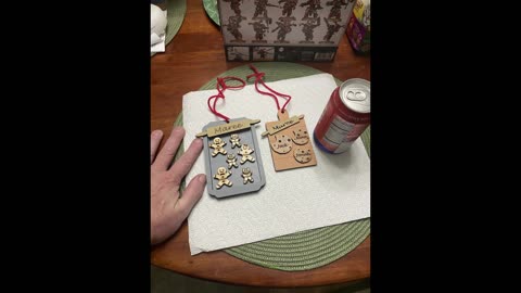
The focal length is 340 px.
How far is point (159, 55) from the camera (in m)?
0.68
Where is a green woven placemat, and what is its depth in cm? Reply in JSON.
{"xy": [305, 240], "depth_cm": 52.9}
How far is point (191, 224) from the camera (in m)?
0.54
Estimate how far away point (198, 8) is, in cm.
74.6
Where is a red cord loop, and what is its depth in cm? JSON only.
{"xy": [258, 79], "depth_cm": 67.0}
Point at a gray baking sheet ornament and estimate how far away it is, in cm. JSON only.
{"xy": [232, 157], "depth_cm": 58.8}
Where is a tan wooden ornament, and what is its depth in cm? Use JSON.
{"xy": [290, 142], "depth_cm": 60.6}
